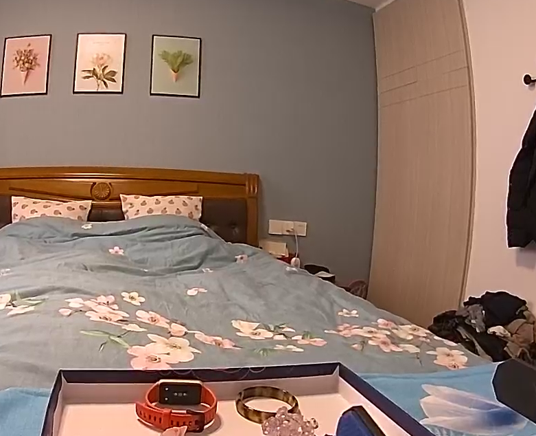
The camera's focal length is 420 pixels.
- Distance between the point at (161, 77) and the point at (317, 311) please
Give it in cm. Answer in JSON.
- {"estimate_cm": 179.1}
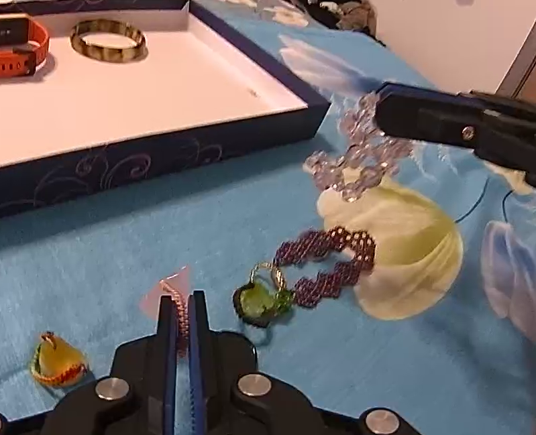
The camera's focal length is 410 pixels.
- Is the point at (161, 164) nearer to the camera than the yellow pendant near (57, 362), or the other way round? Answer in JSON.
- {"estimate": "yellow pendant near (57, 362)"}
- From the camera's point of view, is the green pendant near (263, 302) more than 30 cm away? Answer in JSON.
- {"estimate": false}
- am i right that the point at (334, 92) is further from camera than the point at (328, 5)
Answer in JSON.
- {"estimate": false}
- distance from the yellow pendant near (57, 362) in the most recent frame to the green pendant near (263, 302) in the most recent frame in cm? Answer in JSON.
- {"estimate_cm": 8.9}
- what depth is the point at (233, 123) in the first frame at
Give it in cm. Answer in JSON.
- {"estimate_cm": 252.0}
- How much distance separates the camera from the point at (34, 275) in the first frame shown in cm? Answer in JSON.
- {"estimate_cm": 97.7}
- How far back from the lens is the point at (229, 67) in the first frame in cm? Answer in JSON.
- {"estimate_cm": 250.2}
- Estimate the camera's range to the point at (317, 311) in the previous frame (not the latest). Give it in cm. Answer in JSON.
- {"estimate_cm": 116.8}
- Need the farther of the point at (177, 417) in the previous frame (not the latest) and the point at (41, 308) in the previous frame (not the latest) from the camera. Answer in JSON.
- {"estimate": "point at (41, 308) in the previous frame (not the latest)"}
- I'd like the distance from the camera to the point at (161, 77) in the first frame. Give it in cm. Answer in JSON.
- {"estimate_cm": 236.7}
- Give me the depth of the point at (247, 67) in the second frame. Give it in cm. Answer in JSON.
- {"estimate_cm": 32.7}
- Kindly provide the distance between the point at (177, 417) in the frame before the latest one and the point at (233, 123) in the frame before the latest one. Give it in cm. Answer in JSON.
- {"estimate_cm": 232.9}
